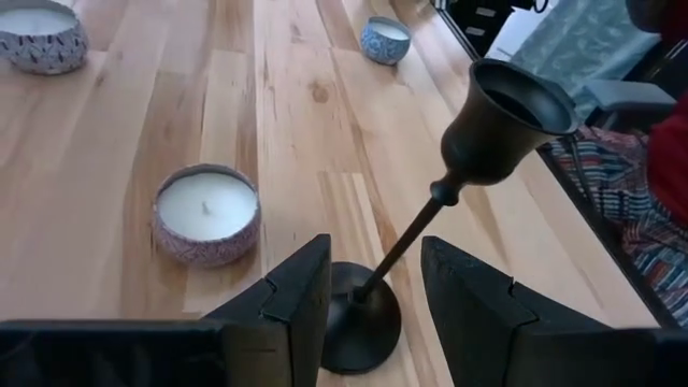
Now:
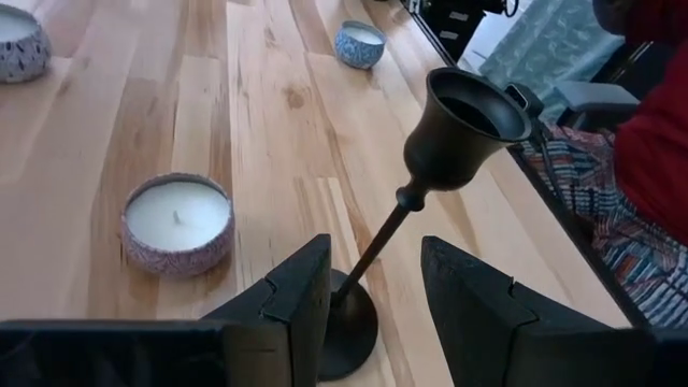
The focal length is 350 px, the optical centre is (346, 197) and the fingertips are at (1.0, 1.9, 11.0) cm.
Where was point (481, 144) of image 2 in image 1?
[524, 136]
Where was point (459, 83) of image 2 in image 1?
[501, 75]
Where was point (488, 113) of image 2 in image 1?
[530, 105]
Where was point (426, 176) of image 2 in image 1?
[464, 169]
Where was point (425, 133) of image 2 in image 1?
[465, 124]
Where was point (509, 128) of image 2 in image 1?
[553, 121]
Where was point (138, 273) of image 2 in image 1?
[167, 261]
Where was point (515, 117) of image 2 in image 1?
[560, 110]
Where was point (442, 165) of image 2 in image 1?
[481, 157]
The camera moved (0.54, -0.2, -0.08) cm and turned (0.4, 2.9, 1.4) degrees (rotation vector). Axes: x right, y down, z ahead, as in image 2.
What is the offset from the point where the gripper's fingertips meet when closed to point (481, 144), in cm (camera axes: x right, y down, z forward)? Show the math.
In image 1: (524, 136)
Lens distortion: small
With the camera's turn undone = (524, 136) rotated by (-0.4, -2.9, -1.4) degrees = (501, 136)
Shift in x = 501 - 481 = 20 px
Pixels from centre = 501 - 346 = 155 px
Depth = (focal length * move right - pixels from centre * move ahead) / shift = (350 * 0.54 - 155 * (-0.08)) / 20 = (189 - (-12.4)) / 20 = 201.4 / 20 = 10.1 cm
Right of the camera = (x - centre x) * depth / focal length = (481 - 346) * 10.1 / 350 = 3.9 cm
Down from the camera = (y - centre y) * depth / focal length = (144 - 197) * 10.1 / 350 = -1.5 cm
Offset = (right, down, depth) - fingertips = (3.9, -1.5, 10.1) - (1.0, 1.9, 11.0) = (2.9, -3.4, -0.9) cm
Would the fingertips close on that exact spot? no
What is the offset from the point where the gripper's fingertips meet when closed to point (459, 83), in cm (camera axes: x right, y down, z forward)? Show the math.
In image 1: (501, 75)
Lens distortion: small
With the camera's turn undone = (501, 75) rotated by (-0.4, -2.9, -1.4) degrees = (477, 77)
Shift in x = 477 - 459 = 18 px
Pixels from centre = 477 - 346 = 131 px
Depth = (focal length * move right - pixels from centre * move ahead) / shift = (350 * 0.54 - 131 * (-0.08)) / 18 = (189 - (-10.48)) / 18 = 199.48 / 18 = 11.1 cm
Right of the camera = (x - centre x) * depth / focal length = (459 - 346) * 11.1 / 350 = 3.6 cm
Down from the camera = (y - centre y) * depth / focal length = (83 - 197) * 11.1 / 350 = -3.6 cm
Offset = (right, down, depth) - fingertips = (3.6, -3.6, 11.1) - (1.0, 1.9, 11.0) = (2.6, -5.5, 0.1) cm
Would the fingertips close on that exact spot? no
